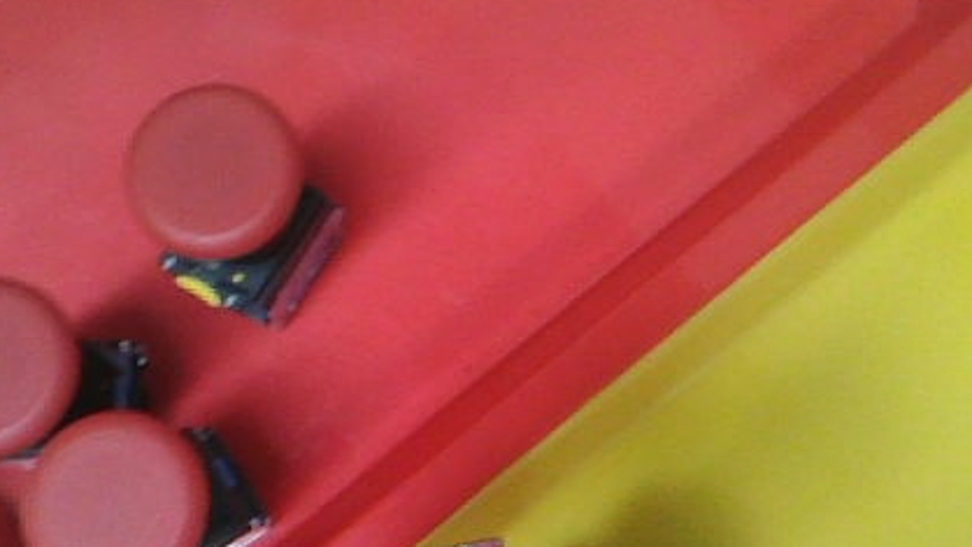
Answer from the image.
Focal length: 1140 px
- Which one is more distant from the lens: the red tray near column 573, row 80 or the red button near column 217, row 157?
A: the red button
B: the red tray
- B: the red tray
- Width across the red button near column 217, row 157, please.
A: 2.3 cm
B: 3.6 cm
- B: 3.6 cm
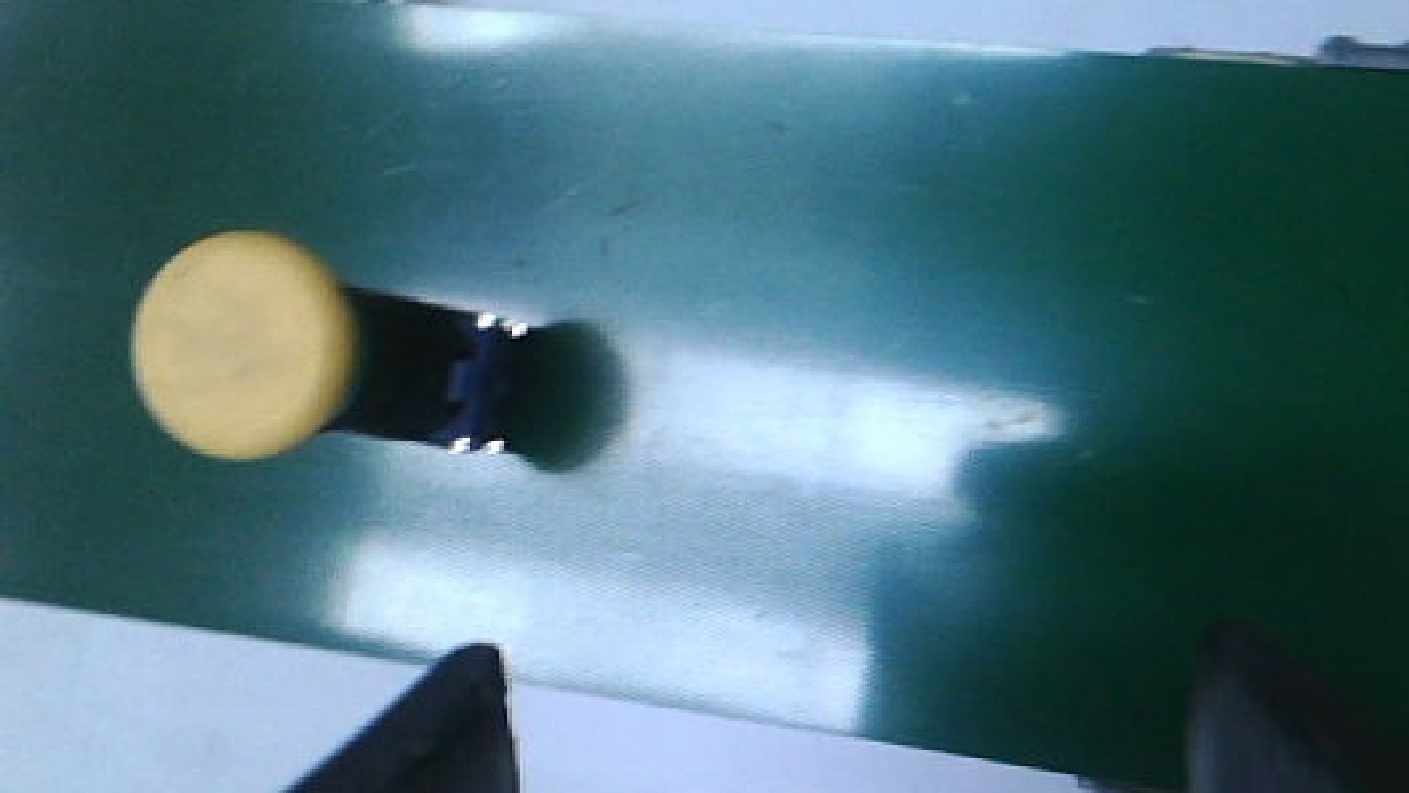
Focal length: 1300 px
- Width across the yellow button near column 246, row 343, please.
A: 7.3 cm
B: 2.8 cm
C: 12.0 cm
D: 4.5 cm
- B: 2.8 cm
